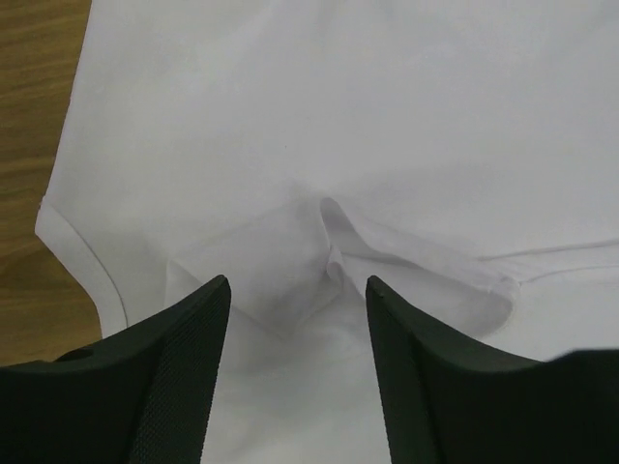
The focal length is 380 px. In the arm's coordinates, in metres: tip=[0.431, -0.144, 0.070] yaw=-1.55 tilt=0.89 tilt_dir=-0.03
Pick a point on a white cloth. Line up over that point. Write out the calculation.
White cloth: pixel (297, 149)
Where the gripper would land: (294, 273)
Offset right in the image ≈ 0.002 m
Offset up in the image ≈ 0.064 m
Image right, in the arm's axes = (cos(yaw), sin(yaw)) = (cos(-1.55), sin(-1.55)) = (0.021, -1.000)
Image up, in the arm's axes = (-sin(yaw), cos(yaw)) = (1.000, 0.021)
Move = offset right · image right + offset up · image up = 0.002 · (0.021, -1.000) + 0.064 · (1.000, 0.021) = (0.064, -0.001) m
New position = tip + move = (0.431, -0.144) + (0.064, -0.001) = (0.495, -0.145) m
Length of the move = √(0.064² + (-0.001)²) = 0.064 m
Lined up before moving (within 0.02 m)? 0.064 ≥ 0.02, so no
